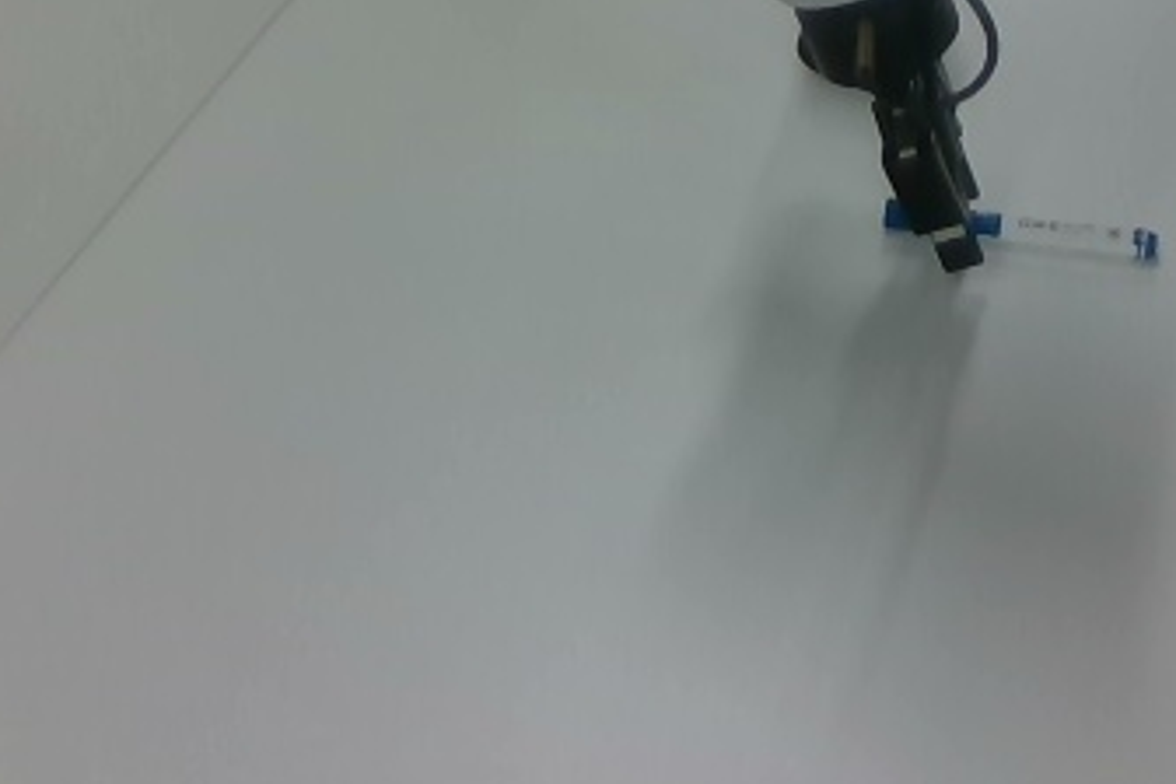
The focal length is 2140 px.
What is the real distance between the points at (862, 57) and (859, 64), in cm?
0.4
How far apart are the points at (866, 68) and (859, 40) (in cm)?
1.7
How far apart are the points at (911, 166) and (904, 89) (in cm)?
4.0
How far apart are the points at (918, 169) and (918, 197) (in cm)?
1.9
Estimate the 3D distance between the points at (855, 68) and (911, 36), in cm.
3.2
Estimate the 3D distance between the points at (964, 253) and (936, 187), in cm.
6.5
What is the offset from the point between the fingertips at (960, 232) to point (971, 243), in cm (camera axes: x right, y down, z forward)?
-0.3, 0.5, -3.8
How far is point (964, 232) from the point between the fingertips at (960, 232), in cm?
4.2
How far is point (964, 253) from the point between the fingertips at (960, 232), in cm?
4.4
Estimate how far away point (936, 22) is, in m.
1.05
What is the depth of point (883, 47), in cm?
104.9
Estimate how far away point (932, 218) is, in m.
1.08
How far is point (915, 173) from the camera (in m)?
1.05
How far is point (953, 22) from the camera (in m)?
1.06
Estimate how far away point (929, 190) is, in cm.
106.1
